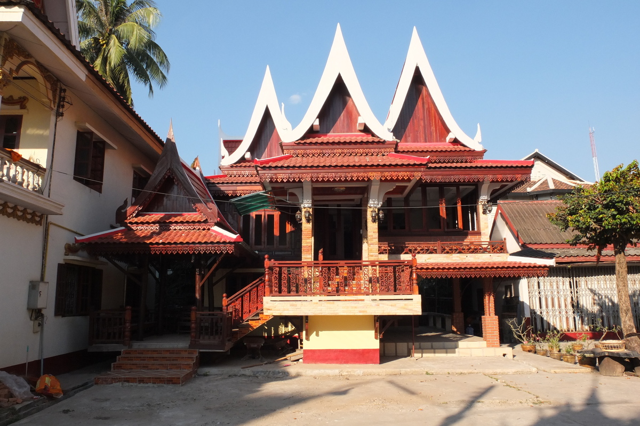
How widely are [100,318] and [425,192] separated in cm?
955

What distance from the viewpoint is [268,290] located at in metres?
10.4

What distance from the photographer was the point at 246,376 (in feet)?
32.4

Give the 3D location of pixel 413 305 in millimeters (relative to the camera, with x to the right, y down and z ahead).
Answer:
(2072, 2054, 10227)

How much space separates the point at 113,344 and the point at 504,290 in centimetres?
1219

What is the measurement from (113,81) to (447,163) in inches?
561

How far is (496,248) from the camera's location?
1291 cm

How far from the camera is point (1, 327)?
816cm

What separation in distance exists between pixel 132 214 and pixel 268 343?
4.70 metres

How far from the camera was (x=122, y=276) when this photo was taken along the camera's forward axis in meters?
13.3

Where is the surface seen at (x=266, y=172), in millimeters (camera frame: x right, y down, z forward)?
(-1298, -982, 11188)

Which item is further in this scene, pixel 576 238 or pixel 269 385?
pixel 576 238

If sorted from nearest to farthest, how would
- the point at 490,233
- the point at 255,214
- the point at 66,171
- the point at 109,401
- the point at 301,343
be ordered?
the point at 109,401 < the point at 66,171 < the point at 301,343 < the point at 255,214 < the point at 490,233

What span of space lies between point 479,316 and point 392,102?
8.00 m

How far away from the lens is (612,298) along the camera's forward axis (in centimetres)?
1390

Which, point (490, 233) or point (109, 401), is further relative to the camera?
point (490, 233)

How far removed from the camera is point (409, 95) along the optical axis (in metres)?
15.4

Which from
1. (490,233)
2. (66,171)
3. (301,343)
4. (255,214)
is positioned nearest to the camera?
(66,171)

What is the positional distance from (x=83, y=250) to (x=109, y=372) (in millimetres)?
2972

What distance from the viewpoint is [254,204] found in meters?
13.2

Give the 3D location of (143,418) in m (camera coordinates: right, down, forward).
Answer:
(-2.64, 3.07, 6.89)

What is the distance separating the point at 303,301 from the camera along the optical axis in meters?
10.3

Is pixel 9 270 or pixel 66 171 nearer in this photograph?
pixel 9 270
